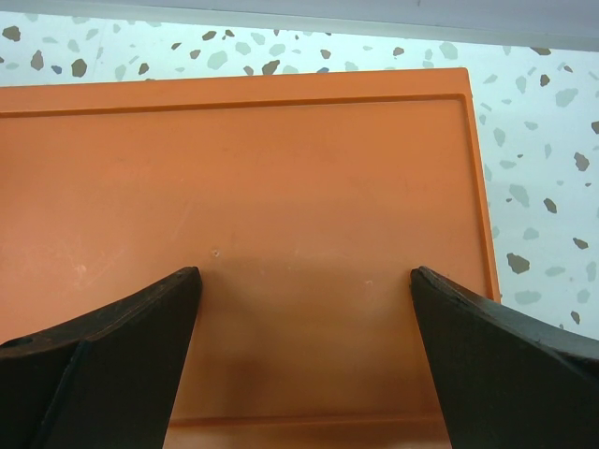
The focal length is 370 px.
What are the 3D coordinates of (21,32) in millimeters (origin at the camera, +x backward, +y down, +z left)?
(-345, -187, 270)

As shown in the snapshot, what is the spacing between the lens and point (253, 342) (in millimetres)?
146

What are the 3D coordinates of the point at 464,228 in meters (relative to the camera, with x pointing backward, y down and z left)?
(-0.153, -0.001, -0.066)

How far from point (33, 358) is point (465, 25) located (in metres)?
0.41

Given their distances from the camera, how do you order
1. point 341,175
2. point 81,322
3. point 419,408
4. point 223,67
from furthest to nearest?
point 223,67 → point 341,175 → point 419,408 → point 81,322

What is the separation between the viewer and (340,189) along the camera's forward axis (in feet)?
0.52

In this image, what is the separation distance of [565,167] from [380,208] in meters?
0.25

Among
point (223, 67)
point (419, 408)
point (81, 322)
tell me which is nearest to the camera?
point (81, 322)

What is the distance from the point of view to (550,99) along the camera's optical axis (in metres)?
0.33

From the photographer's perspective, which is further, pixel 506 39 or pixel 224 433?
pixel 506 39

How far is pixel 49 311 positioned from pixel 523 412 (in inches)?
6.64

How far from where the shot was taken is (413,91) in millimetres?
163

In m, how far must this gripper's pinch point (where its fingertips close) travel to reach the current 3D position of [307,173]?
0.04

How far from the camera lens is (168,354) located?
0.388 ft

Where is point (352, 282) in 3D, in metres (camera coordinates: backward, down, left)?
(-0.150, 0.021, -0.018)

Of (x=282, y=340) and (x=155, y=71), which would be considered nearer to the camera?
(x=282, y=340)

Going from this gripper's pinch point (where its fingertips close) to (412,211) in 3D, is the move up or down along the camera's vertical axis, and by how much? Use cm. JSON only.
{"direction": "up", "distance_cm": 2.6}

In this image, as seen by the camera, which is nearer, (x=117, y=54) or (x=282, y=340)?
(x=282, y=340)

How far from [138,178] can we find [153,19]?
10.49 inches

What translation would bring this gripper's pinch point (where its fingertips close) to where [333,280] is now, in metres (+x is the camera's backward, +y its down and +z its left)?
(-0.001, 0.002, -0.012)

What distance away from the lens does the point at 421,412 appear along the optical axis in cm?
13.7

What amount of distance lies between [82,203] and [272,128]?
0.294 feet

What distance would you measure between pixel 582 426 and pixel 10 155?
217 millimetres

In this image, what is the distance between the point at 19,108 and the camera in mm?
166

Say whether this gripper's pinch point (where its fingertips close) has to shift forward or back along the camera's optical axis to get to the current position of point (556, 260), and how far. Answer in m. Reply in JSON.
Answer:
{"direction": "forward", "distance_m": 0.148}

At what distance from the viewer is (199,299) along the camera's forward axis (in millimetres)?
150

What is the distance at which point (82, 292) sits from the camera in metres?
0.15
